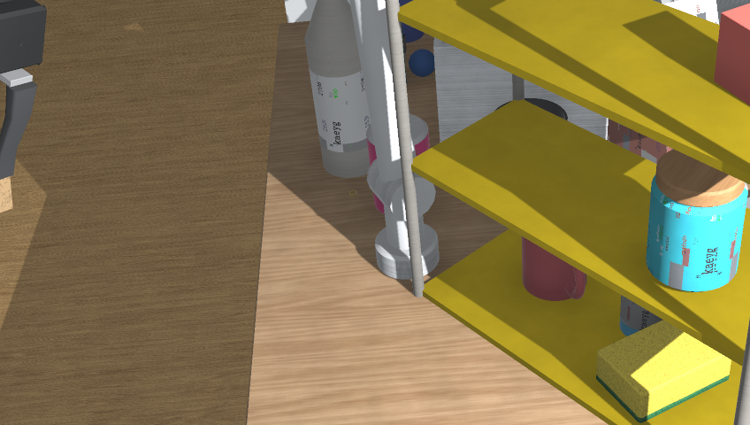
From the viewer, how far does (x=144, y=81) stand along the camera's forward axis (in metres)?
3.283

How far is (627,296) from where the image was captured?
0.960 metres

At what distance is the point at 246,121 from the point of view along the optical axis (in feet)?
10.019

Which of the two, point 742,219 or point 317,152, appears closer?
point 742,219

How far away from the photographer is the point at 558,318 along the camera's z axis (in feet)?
3.890

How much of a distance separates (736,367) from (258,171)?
1.890 metres

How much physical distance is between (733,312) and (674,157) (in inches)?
5.42

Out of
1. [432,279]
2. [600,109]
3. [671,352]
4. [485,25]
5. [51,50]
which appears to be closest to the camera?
[600,109]

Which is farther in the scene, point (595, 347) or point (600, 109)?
point (595, 347)

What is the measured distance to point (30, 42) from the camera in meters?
0.914

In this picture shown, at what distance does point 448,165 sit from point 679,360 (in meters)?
0.295

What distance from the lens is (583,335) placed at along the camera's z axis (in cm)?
116.2

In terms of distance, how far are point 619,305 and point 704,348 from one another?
0.132m

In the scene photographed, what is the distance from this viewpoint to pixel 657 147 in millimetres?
1197

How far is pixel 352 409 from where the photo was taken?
1.122 meters

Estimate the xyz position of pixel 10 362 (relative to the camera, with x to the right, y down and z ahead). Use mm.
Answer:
(-780, 320, 2383)

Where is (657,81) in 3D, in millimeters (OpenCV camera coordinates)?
(227, -105, 895)

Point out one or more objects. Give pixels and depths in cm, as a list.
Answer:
- jar [694, 224]: 89.8 cm
